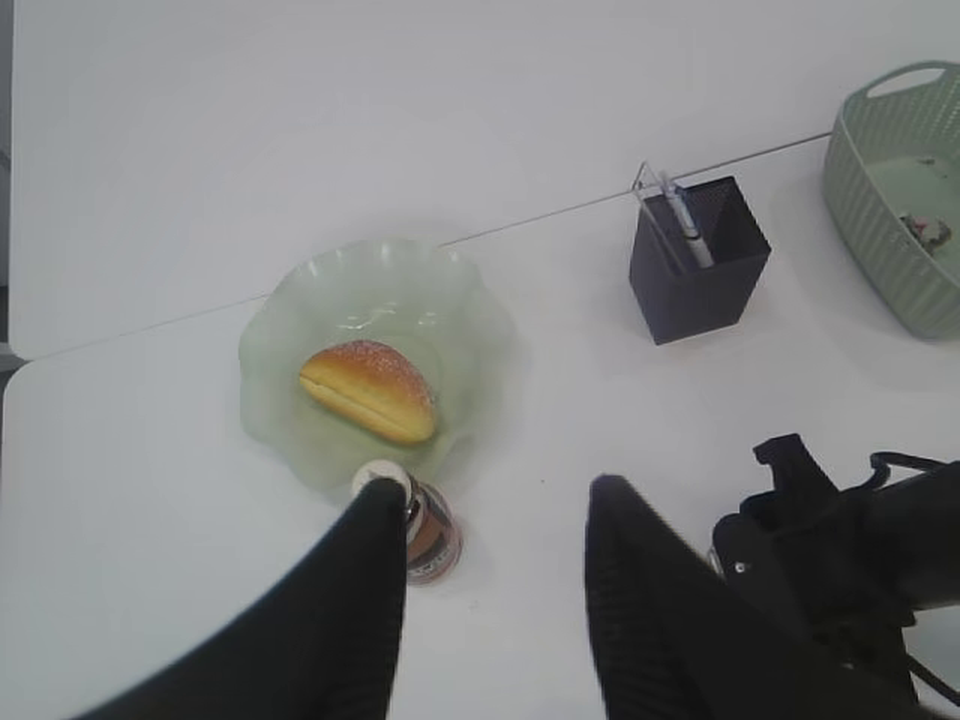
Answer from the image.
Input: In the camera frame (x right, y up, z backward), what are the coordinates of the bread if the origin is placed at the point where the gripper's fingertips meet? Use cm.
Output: -8.6, -0.9, -42.8
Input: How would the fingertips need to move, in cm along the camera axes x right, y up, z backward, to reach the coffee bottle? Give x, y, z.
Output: -3.3, -9.8, -34.1
